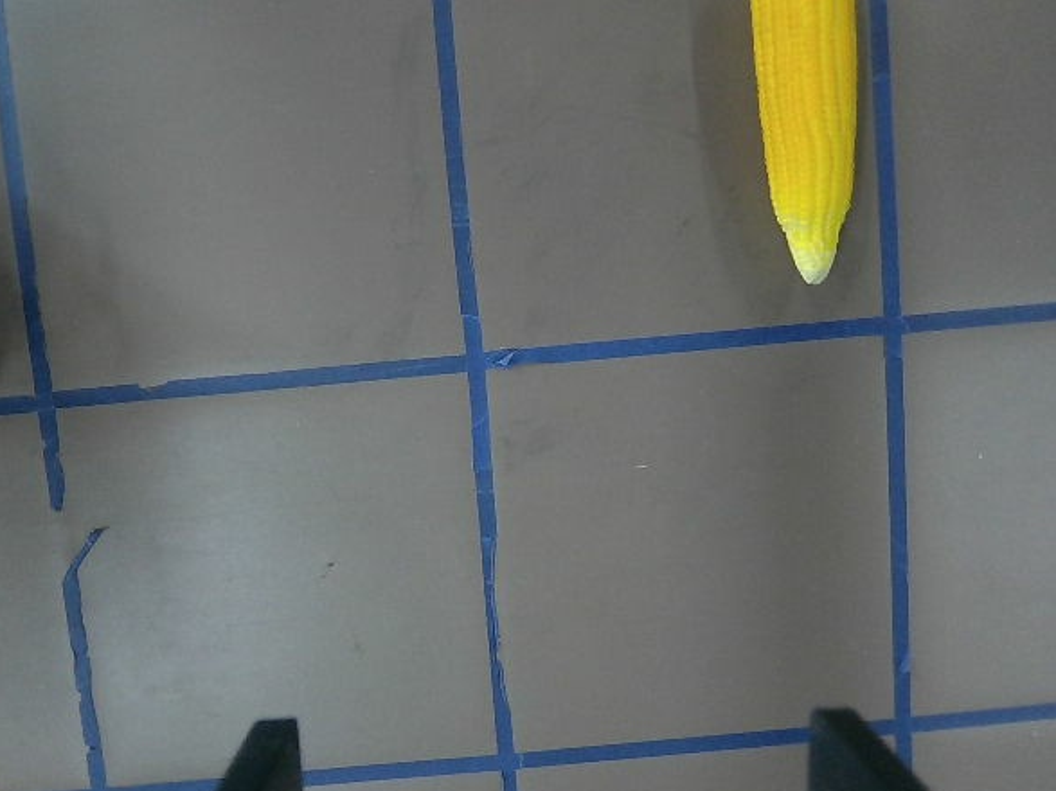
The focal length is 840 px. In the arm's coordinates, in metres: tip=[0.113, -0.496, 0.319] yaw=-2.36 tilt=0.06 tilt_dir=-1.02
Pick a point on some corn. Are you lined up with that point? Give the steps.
Corn: pixel (801, 35)
Where the gripper would land: (506, 508)
Gap right in the image ≈ 0.148 m
Gap up in the image ≈ 0.240 m
Image right, in the arm's axes = (cos(yaw), sin(yaw)) = (cos(-2.36), sin(-2.36)) = (-0.710, -0.704)
Image up, in the arm's axes = (-sin(yaw), cos(yaw)) = (0.704, -0.710)
Move = gap right × image right + gap up × image up = 0.148 × (-0.710, -0.704) + 0.240 × (0.704, -0.710) = (0.064, -0.275) m
Goal = tip + move = (0.113, -0.496) + (0.064, -0.275) = (0.177, -0.771) m
Length of the move = √(0.064² + (-0.275)²) = 0.282 m
Lined up (within 0.02 m)? 0.282 ≥ 0.02, so no
